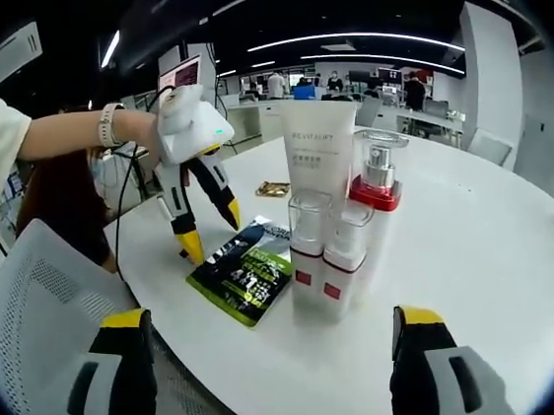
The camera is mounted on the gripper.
Judging from the image, how far is the spot at pixel 330,142 from the spot at pixel 275,127 in inches? Tell me briefly.
I get 114.1 in.
Camera distance of the spot at pixel 128,126 in inches? Tell me briefly.
The spot at pixel 128,126 sits about 7.4 in away.
How far apart, point to point, are the spot at pixel 343,289 and the spot at pixel 385,355 in inches? Tell me briefly.
Just about 3.4 in.
Let me know the depth of the spot at pixel 343,289. Use inches. Tell me briefly.
Its depth is about 5.9 in.
How long would a straight line from the spot at pixel 413,93 to the spot at pixel 216,127 be in inches? Tell me briefly.
Best guess: 159.8 in.
Let me know whether the spot at pixel 275,127 is farther from the camera than 50 in.
Yes
